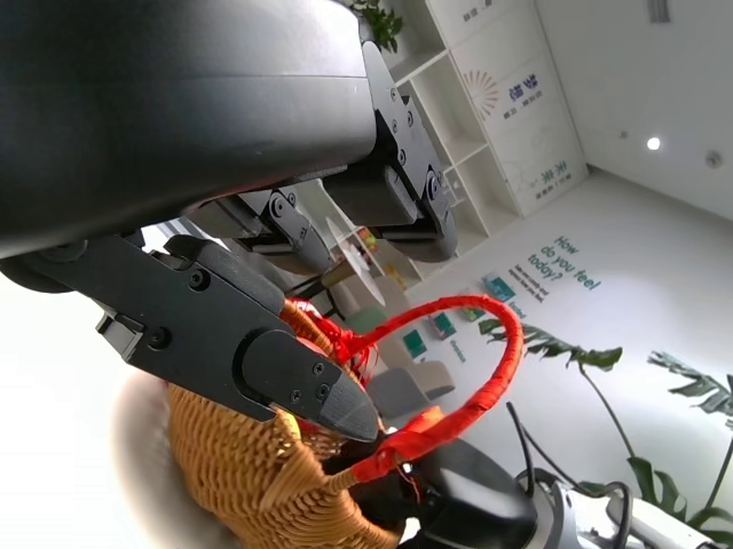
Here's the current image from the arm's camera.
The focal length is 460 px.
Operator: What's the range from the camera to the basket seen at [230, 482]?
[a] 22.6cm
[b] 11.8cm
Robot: a
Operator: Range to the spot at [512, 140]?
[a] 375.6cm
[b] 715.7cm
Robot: a
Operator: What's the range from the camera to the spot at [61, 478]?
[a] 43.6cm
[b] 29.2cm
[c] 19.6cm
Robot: c
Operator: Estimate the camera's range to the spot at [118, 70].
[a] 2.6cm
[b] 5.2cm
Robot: b
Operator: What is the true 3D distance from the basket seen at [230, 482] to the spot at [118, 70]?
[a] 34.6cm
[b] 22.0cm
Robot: b
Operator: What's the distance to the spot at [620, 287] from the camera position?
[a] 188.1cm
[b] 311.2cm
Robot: b
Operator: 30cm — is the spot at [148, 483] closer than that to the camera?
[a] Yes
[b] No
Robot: a
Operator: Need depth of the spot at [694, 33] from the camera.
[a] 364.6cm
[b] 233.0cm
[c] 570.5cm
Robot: b
